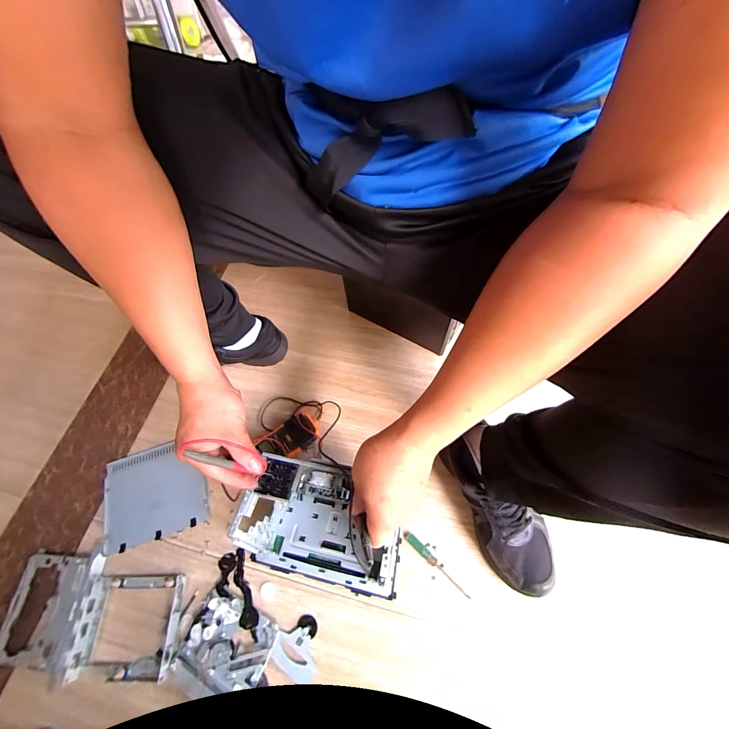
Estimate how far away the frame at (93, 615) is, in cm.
47.3
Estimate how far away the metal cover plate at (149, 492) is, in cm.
57.0
